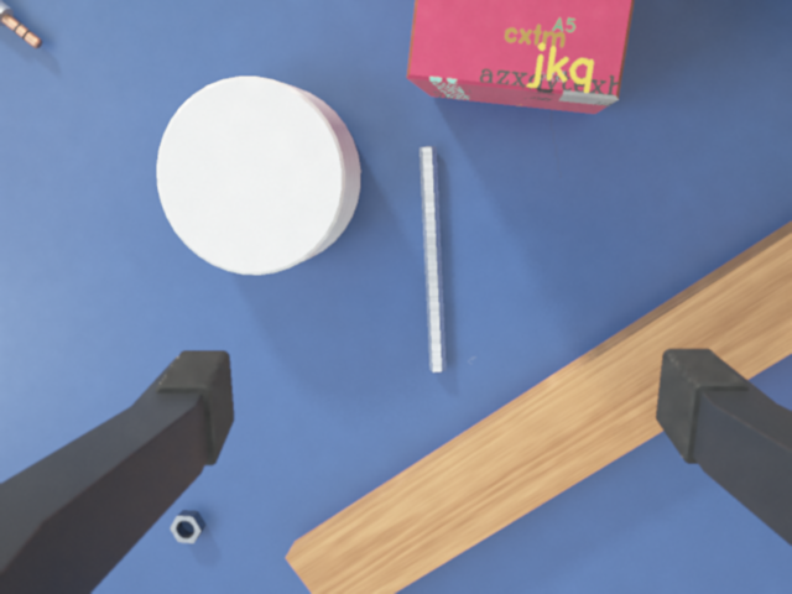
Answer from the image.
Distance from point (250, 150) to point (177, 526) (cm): 13.4
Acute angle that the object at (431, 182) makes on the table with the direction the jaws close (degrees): 87
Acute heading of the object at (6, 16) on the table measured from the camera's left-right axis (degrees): 38
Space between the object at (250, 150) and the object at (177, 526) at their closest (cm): 9.1
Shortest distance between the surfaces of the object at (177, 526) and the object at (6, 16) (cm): 16.0
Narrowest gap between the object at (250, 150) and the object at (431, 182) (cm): 1.9
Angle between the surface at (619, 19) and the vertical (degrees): 90
